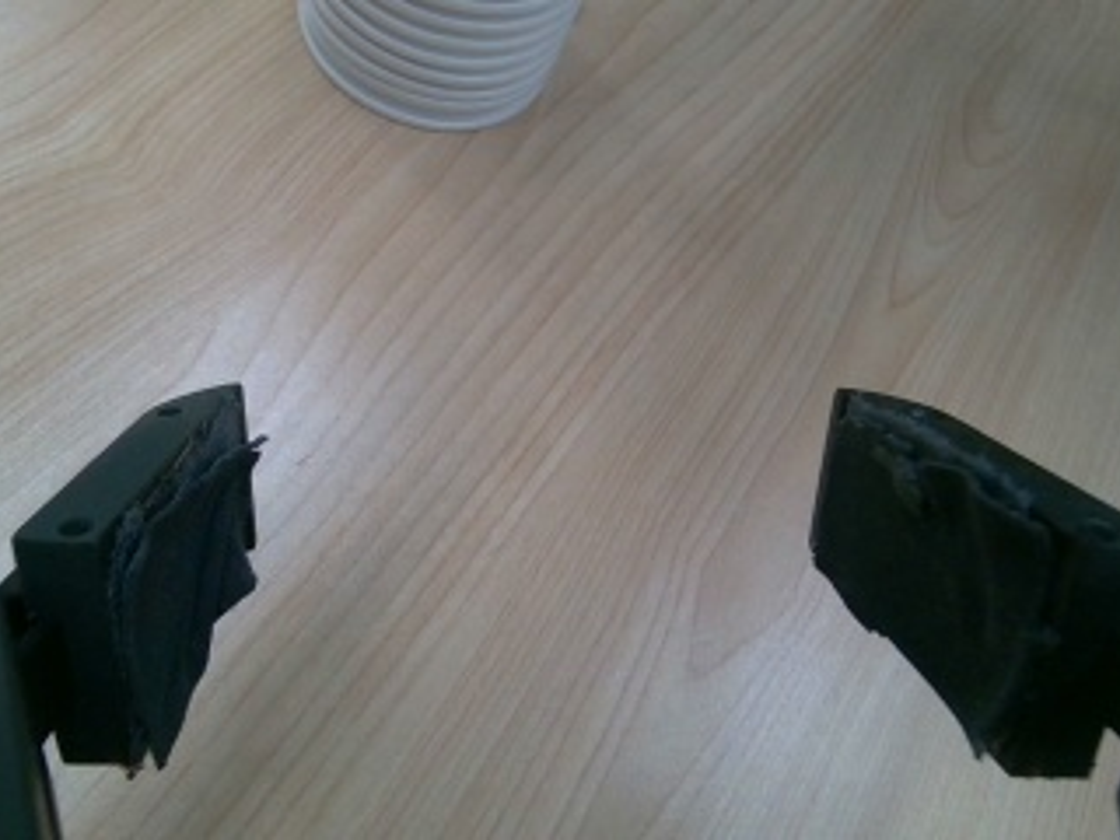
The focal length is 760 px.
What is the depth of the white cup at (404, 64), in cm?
19.8
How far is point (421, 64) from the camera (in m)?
0.182
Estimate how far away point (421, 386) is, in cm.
17.4
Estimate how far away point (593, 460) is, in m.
0.178
